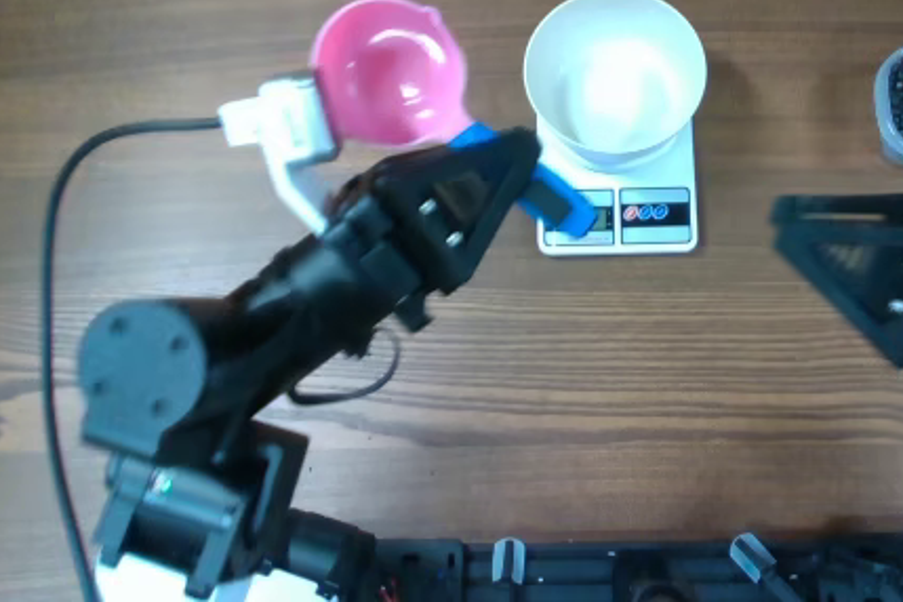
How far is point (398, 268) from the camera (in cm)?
48.3
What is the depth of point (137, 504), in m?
0.456
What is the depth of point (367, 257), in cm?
43.4
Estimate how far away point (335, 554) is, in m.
0.685
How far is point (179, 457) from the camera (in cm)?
40.9
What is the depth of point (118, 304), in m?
0.394
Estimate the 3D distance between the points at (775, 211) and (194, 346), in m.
0.302
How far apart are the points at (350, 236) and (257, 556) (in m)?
0.186
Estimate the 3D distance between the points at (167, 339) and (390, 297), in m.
0.095
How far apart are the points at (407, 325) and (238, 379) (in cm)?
7.6
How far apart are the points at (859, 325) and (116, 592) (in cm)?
36.4
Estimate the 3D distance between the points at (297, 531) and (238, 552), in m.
0.245
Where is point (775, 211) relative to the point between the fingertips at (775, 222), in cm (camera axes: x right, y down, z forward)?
0.8, -0.6, 4.3
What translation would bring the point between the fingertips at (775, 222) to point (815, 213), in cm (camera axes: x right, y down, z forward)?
2.9, -0.5, 4.0
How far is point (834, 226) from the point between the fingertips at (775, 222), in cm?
5.6
